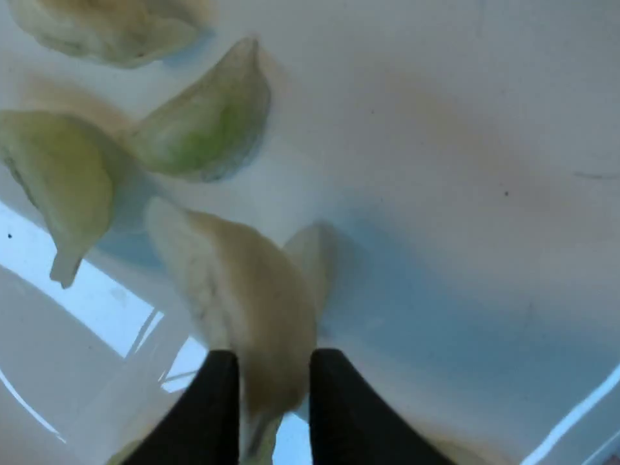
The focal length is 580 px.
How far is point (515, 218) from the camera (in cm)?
16.4
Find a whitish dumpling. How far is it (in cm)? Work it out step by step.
Location: (112, 33)
Edge pixels: (29, 33), (197, 33)
Size in pixels = 197 - 29 = 168 px
True size ≈ 4.4 cm
Depth = focal length · true size / size in pixels = 580 · 4.4 / 168 = 15.2 cm
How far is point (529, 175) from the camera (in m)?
0.159
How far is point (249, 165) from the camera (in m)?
0.171
